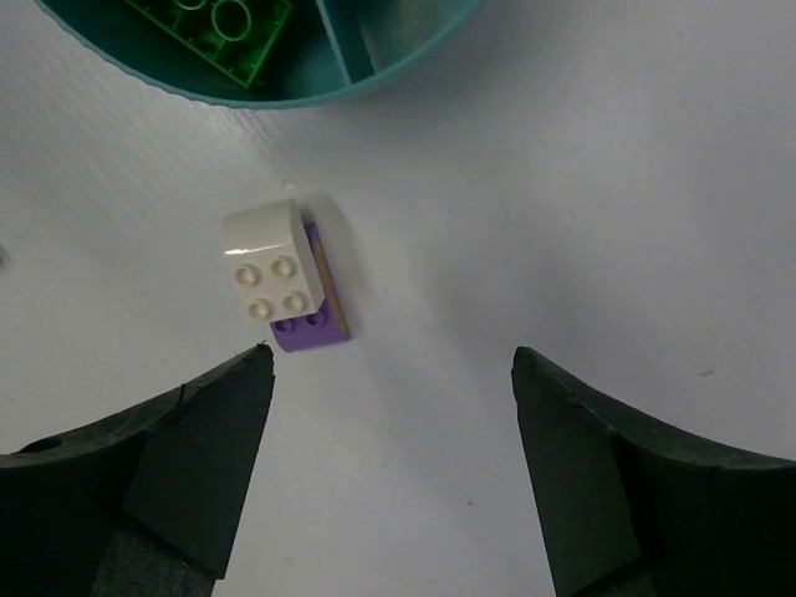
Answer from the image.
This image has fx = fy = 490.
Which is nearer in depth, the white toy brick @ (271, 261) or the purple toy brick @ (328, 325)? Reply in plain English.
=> The white toy brick @ (271, 261) and the purple toy brick @ (328, 325) differ in depth, and the closer of them is the white toy brick.
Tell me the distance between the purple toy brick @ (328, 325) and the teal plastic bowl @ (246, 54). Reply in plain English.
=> From the purple toy brick @ (328, 325) to the teal plastic bowl @ (246, 54) it is 12.1 cm.
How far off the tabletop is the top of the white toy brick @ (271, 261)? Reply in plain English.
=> Measured up from the tabletop, the highest point of the white toy brick @ (271, 261) is at 4.0 cm.
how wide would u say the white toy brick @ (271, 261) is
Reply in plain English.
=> The real width of the white toy brick @ (271, 261) is roughly 3.4 cm.
